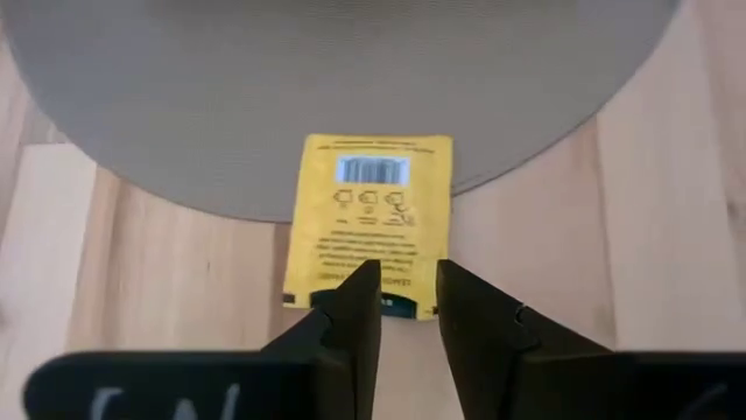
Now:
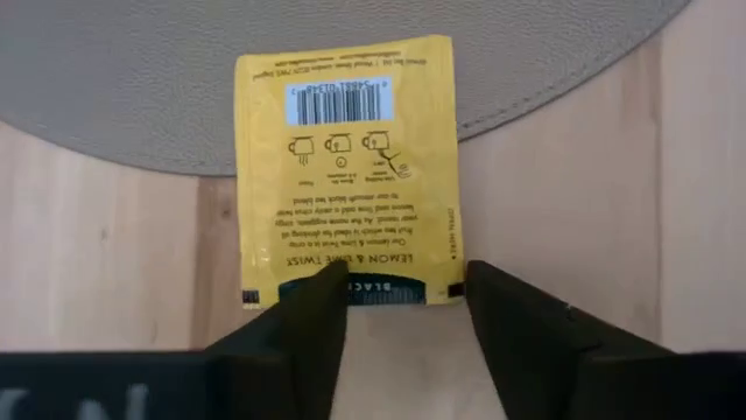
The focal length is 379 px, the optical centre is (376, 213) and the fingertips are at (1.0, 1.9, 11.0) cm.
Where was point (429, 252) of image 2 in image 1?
[422, 279]
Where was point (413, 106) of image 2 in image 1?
[421, 178]
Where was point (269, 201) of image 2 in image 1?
[314, 231]
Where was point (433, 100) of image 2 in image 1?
[435, 176]
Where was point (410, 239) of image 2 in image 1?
[410, 269]
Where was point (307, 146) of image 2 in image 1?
[346, 196]
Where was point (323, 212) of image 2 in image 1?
[351, 243]
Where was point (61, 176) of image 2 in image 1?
[178, 225]
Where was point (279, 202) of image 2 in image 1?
[320, 232]
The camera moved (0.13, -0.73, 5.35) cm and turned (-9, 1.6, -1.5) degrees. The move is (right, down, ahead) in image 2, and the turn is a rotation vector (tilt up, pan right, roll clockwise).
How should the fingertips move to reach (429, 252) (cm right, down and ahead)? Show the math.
In image 1: (422, 279)
Lens distortion: small
Corrected for the turn = (422, 279) rotated by (9, -1.6, 1.5) degrees = (410, 220)
Disparity in y = 220 - 252 = -32 px
Pixels from centre = 220 - 213 = 7 px
Depth = (focal length * move down - pixels from centre * move ahead) / disparity = (379 * (-0.73) - 7 * 5.35) / (-32) = (-276.67 - 37.45) / (-32) = -314.12 / (-32) = 9.8 cm
Right of the camera = (x - centre x) * depth / focal length = (429 - 376) * 9.8 / 379 = 1.4 cm
Down from the camera = (y - centre y) * depth / focal length = (252 - 213) * 9.8 / 379 = 1.0 cm
Offset = (right, down, depth) - fingertips = (1.4, 1.0, 9.8) - (1.0, 1.9, 11.0) = (0.4, -0.9, -1.2) cm
Between the fingers? maybe
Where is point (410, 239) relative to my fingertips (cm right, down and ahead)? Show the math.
In image 1: (410, 269)
Lens distortion: small
Corrected for the turn = (410, 269) rotated by (9, -1.6, 1.5) degrees = (398, 210)
Disparity in y = 210 - 239 = -29 px
Pixels from centre = 210 - 213 = -3 px
Depth = (focal length * move down - pixels from centre * move ahead) / disparity = (379 * (-0.73) - (-3) * 5.35) / (-29) = (-276.67 - (-16.05)) / (-29) = -260.62 / (-29) = 9.0 cm
Right of the camera = (x - centre x) * depth / focal length = (410 - 376) * 9.0 / 379 = 0.8 cm
Down from the camera = (y - centre y) * depth / focal length = (239 - 213) * 9.0 / 379 = 0.6 cm
Offset = (right, down, depth) - fingertips = (0.8, 0.6, 9.0) - (1.0, 1.9, 11.0) = (-0.2, -1.3, -2.0) cm
Between the fingers? no
